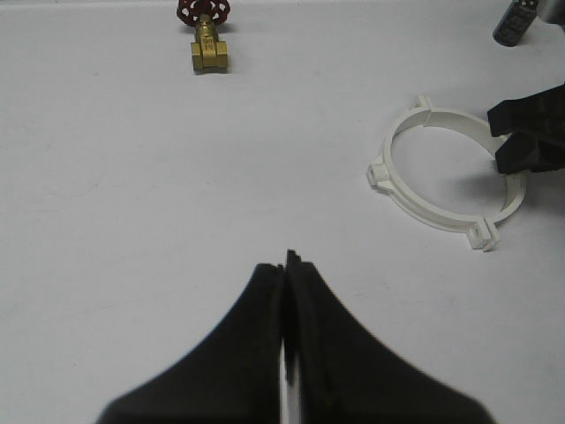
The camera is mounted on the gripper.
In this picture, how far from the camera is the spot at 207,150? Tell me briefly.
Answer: 38.3 centimeters from the camera.
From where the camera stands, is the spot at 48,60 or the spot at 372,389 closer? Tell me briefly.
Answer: That would be the spot at 372,389.
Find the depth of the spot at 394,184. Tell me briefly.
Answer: Close to 36.4 centimeters.
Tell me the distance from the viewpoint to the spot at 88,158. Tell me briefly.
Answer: It's 36.9 centimeters away.
